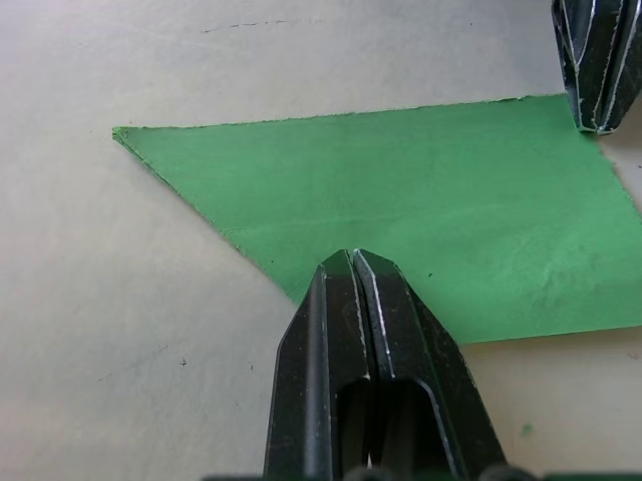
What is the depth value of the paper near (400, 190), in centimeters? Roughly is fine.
That's 11 cm.

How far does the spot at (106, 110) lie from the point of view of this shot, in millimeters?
Maybe 140 mm.

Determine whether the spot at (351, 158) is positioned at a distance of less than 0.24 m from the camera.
yes

